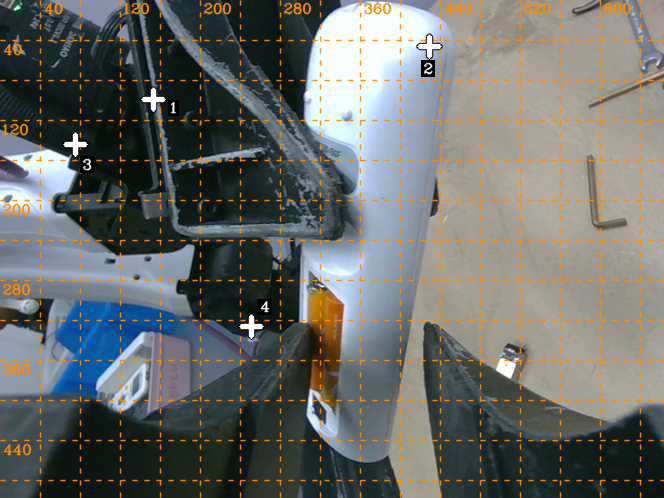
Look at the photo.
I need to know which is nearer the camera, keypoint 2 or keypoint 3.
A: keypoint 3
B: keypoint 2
B
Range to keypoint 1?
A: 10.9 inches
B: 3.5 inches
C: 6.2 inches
C
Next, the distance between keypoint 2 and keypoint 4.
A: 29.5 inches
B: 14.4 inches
B
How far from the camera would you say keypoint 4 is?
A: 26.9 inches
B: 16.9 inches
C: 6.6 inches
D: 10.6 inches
B
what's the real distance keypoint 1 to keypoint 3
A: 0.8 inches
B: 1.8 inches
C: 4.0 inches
C
